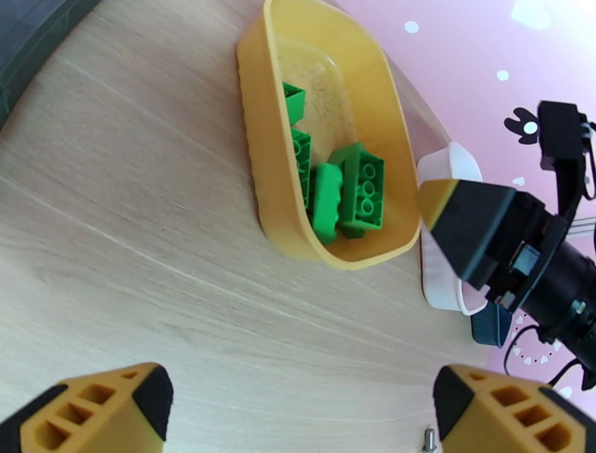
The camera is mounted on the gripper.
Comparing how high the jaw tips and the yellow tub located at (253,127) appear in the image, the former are lower.
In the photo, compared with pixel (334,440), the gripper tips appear higher.
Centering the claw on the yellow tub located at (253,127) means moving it 3.7 cm to the left and 5.0 cm up.
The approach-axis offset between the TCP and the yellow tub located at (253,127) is 18.4 cm.
